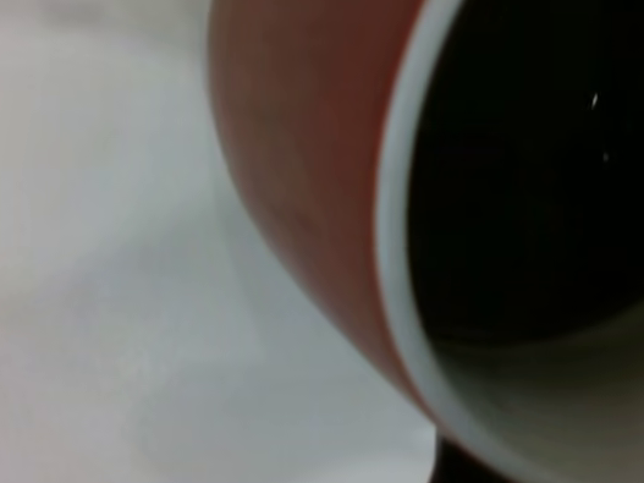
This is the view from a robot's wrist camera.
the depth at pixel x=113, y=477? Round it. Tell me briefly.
The distance from the camera to pixel x=113, y=477 is 0.18 metres.
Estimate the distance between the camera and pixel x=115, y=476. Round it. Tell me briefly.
Measured from the camera, pixel x=115, y=476 is 0.18 metres away.
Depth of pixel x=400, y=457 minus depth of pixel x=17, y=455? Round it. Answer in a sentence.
Along the viewing axis, pixel x=400, y=457 lies beyond pixel x=17, y=455 by 0.03 metres.
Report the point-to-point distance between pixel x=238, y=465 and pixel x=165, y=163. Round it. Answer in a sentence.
Measured point to point, pixel x=238, y=465 and pixel x=165, y=163 are 0.08 metres apart.
